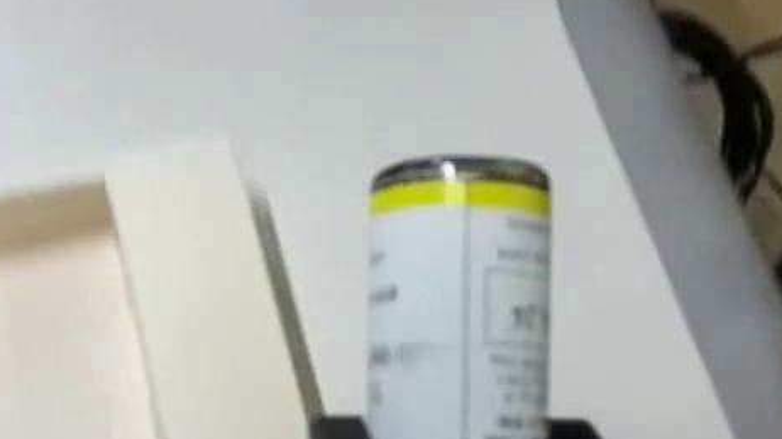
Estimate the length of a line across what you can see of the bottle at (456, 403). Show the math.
Physical span ≈ 2.3 cm
Endpoints: (366, 402), (549, 406)
Apparent span = √((549 - 366)² + (406 - 402)²) = 183 px
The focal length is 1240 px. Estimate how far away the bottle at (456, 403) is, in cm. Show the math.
Distance from the camera = focal length · physical span / apparent span = 1240 · 2.3 / 183 = 15.6 cm
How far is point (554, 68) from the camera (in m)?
0.372
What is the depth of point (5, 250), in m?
0.348
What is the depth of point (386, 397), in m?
0.160
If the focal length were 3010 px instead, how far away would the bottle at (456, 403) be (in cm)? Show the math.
Distance from the camera = focal length · physical span / apparent span = 3010 · 2.3 / 183 = 37.8 cm
